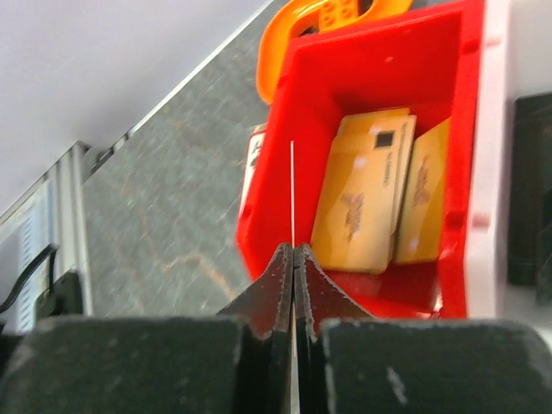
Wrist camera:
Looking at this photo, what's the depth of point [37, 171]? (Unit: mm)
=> 565 mm.
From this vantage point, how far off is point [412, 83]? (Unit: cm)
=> 23.8 cm.
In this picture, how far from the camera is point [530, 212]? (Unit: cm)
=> 19.4 cm.
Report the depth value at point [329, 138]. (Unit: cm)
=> 27.7 cm.
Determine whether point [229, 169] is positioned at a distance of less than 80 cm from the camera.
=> Yes.
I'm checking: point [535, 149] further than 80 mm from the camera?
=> Yes.
